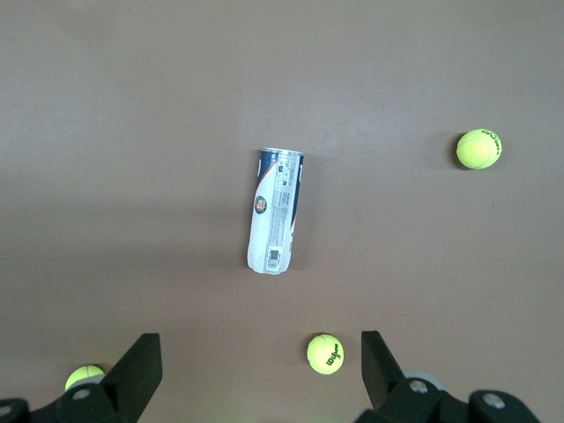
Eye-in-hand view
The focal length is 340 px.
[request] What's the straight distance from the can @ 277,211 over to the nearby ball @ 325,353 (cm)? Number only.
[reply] 27.5
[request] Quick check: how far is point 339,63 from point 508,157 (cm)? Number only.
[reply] 34.5
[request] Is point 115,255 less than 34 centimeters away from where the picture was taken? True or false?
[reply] False
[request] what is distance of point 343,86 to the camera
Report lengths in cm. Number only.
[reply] 59.2
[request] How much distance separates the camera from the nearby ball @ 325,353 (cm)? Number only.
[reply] 61.0
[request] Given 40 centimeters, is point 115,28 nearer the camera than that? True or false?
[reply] False
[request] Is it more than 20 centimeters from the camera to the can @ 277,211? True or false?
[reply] True
